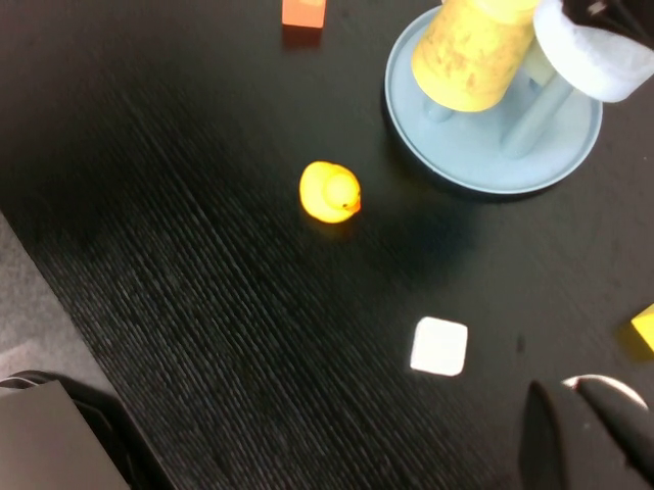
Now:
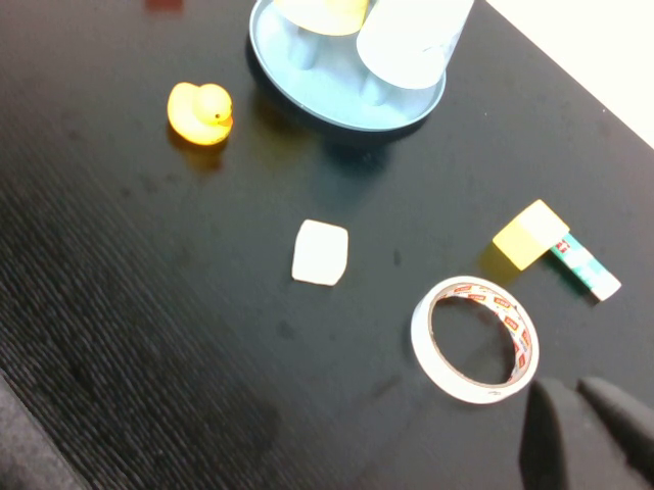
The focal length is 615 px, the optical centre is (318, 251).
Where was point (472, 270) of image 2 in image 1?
[604, 357]
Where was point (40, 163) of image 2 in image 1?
[187, 252]
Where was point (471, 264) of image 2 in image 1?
[603, 351]
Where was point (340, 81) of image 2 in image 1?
[478, 132]
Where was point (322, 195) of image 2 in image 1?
[447, 272]
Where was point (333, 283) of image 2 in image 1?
[453, 374]
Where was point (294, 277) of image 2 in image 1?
[413, 367]
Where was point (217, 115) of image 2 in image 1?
[344, 205]
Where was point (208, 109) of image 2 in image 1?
[337, 200]
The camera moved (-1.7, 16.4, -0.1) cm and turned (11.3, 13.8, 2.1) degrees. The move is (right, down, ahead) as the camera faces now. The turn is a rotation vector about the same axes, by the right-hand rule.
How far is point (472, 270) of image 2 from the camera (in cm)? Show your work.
In image 1: (604, 357)
Lens distortion: small
Without the rotation = (604, 357) rotated by (-11.3, -13.8, -2.1) degrees = (454, 467)
Disparity in y = 467 - 270 = 197 px
Pixels from centre = 467 - 251 = 216 px
Depth = (focal length * move down - pixels from centre * move ahead) / disparity = (615 * 16.4 - 216 * (-0.1)) / 197 = (10086 - (-21.6)) / 197 = 10107.6 / 197 = 51.3 cm
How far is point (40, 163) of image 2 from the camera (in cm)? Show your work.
In image 1: (187, 252)
Lens distortion: small
Without the rotation = (187, 252) rotated by (-11.3, -13.8, -2.1) degrees = (17, 389)
Disparity in y = 389 - 163 = 226 px
Pixels from centre = 389 - 251 = 138 px
Depth = (focal length * move down - pixels from centre * move ahead) / disparity = (615 * 16.4 - 138 * (-0.1)) / 226 = (10086 - (-13.8)) / 226 = 10099.8 / 226 = 44.7 cm
